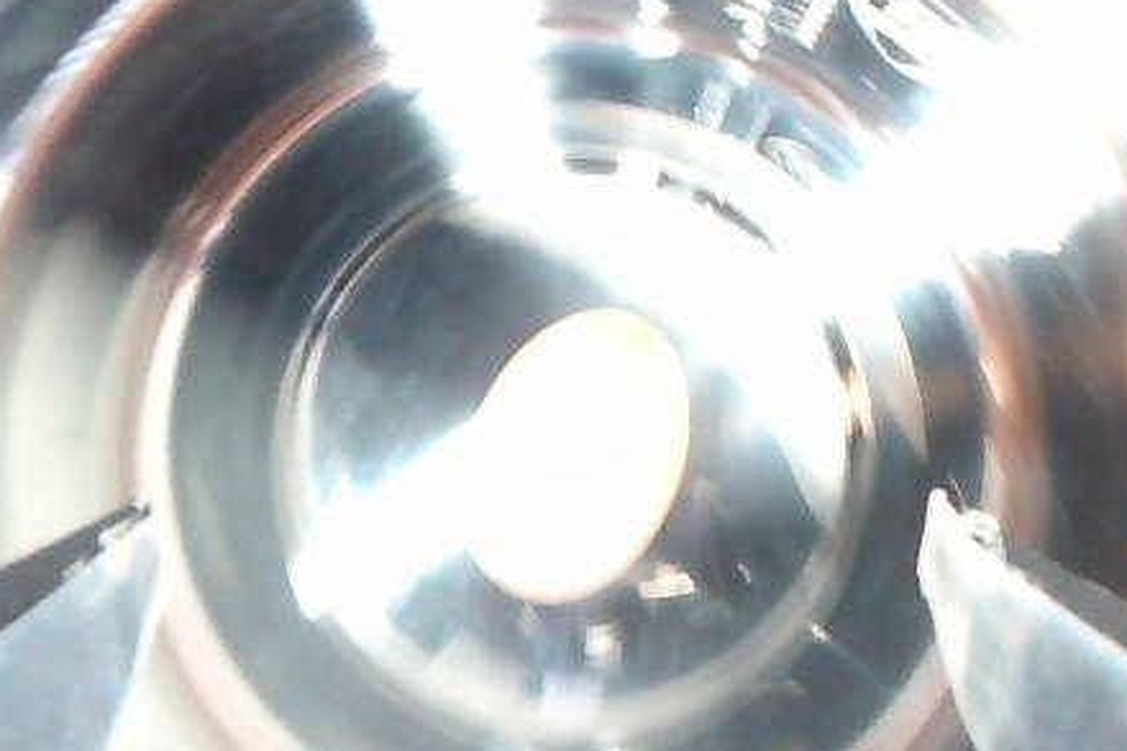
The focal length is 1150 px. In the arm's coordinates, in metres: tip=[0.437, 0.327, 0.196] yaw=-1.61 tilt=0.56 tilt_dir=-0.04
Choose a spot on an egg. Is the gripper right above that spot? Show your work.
Egg: pixel (585, 452)
Going straight down, the gripper lands at: (561, 535)
Gap right in the picture ≈ 0.006 m
Gap up in the picture ≈ 0.020 m
Picture right, in the arm's axes = (cos(yaw), sin(yaw)) = (cos(-1.61), sin(-1.61)) = (-0.039, -0.999)
Picture up, in the arm's axes = (-sin(yaw), cos(yaw)) = (0.999, -0.039)
Move = gap right × picture right + gap up × picture up = 0.006 × (-0.039, -0.999) + 0.020 × (0.999, -0.039) = (0.020, -0.007) m
New position = tip + move = (0.437, 0.327) + (0.020, -0.007) = (0.457, 0.320) m
Length of the move = √(0.020² + (-0.007)²) = 0.021 m
Lined up (within 0.02 m)? 0.021 ≥ 0.02, so no
